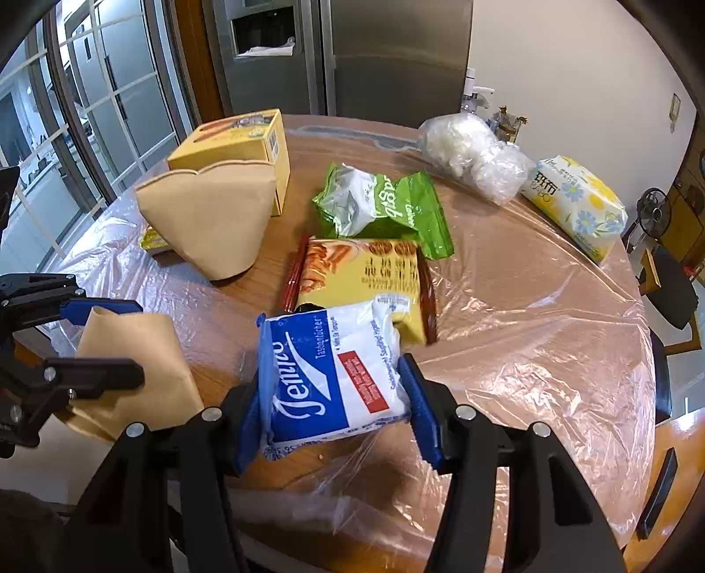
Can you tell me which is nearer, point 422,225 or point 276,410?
point 276,410

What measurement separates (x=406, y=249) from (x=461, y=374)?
80mm

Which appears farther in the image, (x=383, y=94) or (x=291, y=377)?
(x=383, y=94)

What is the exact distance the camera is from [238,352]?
15.5 cm

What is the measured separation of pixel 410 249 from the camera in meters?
0.15

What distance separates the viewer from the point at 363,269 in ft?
0.49

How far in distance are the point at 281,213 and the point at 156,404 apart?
0.18m

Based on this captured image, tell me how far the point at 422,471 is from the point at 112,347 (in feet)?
0.54

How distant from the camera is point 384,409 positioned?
88 mm

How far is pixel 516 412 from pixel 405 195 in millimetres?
172

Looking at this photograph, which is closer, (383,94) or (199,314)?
(199,314)

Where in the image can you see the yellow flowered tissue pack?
(577,203)

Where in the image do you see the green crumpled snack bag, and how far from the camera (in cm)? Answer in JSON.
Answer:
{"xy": [383, 206], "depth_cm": 17.3}

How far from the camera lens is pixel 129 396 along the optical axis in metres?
0.10

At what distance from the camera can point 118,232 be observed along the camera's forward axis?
9.17 inches

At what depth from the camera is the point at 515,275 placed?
179 millimetres

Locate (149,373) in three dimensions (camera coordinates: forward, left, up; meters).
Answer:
(0.100, 0.089, -0.036)

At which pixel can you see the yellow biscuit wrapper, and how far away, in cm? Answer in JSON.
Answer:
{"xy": [365, 273], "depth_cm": 14.8}

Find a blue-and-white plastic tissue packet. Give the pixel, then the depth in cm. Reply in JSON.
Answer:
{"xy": [334, 375], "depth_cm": 9.4}

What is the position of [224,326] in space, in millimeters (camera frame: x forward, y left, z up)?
(165, 75, -19)

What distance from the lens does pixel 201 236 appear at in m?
0.16
